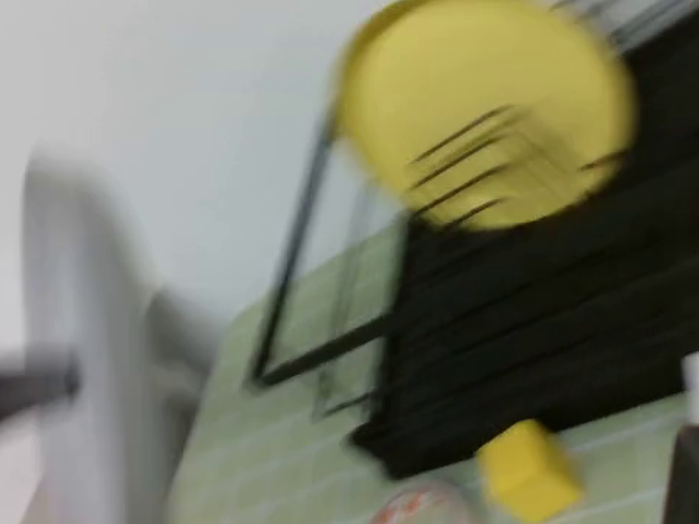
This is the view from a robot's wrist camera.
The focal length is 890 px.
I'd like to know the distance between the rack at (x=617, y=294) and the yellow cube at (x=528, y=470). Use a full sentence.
Measured point to point, the rack at (x=617, y=294) and the yellow cube at (x=528, y=470) are 0.112 m apart.
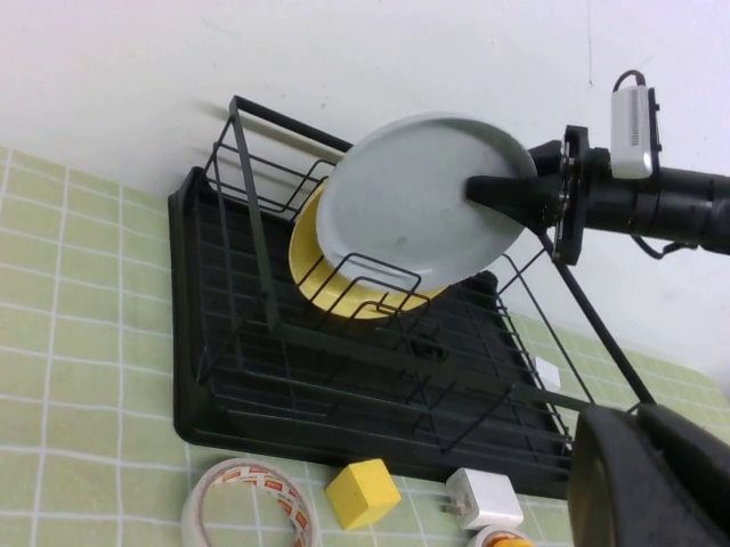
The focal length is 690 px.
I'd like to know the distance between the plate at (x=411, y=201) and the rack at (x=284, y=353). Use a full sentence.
Measured point to point, the plate at (x=411, y=201) and the rack at (x=284, y=353) are 0.174 m apart.
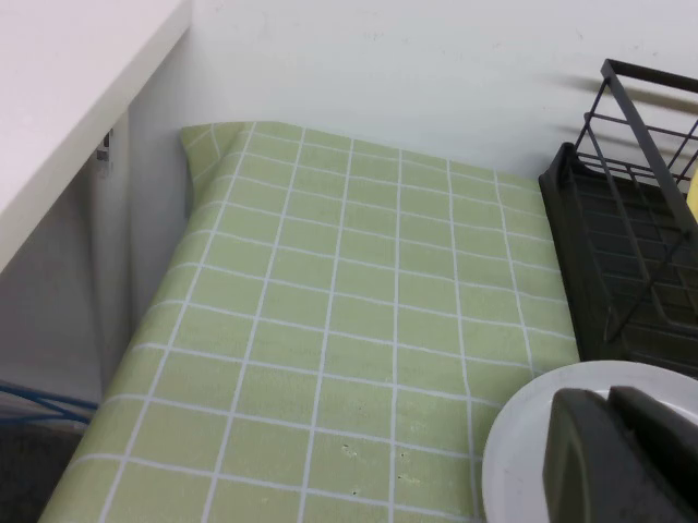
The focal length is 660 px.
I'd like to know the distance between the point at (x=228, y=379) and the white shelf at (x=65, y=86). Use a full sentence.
Measured point to point, the point at (x=228, y=379) and the white shelf at (x=65, y=86) are 0.286 m apart.
